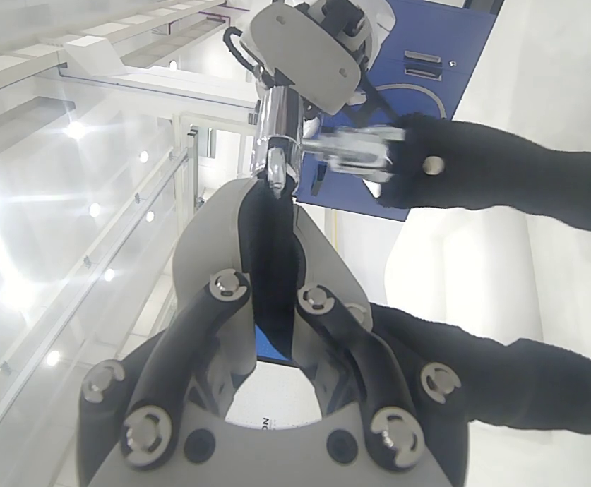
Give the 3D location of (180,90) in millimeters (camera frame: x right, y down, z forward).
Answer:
(-1282, -1700, 3204)

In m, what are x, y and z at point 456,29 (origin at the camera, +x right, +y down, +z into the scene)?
(0.491, -0.665, 0.944)

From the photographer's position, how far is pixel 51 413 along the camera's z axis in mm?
3654

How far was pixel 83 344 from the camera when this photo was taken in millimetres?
3895

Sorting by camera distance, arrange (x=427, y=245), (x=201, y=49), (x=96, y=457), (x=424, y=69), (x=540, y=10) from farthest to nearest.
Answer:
(x=201, y=49) → (x=424, y=69) → (x=427, y=245) → (x=540, y=10) → (x=96, y=457)

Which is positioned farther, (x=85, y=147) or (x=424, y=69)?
(x=85, y=147)

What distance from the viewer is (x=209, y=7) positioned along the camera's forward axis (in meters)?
4.786

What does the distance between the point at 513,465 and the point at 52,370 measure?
14.797 feet

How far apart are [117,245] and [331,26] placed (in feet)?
14.906

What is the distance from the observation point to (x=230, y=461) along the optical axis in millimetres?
60

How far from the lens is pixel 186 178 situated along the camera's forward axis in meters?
5.119

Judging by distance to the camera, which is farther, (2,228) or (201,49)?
(201,49)

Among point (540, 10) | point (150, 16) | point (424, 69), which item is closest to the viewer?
point (540, 10)

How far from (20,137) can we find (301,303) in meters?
3.713

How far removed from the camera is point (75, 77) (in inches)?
116.72

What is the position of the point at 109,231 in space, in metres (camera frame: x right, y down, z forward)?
(-2.443, -0.184, 3.912)

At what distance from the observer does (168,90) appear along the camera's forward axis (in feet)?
10.502

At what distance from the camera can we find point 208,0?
475.1cm

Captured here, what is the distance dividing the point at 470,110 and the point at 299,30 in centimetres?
45.1

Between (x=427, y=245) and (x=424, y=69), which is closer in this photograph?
(x=427, y=245)

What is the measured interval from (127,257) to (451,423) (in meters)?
4.879

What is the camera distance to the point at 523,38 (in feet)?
1.300

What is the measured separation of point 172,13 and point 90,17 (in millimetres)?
1303
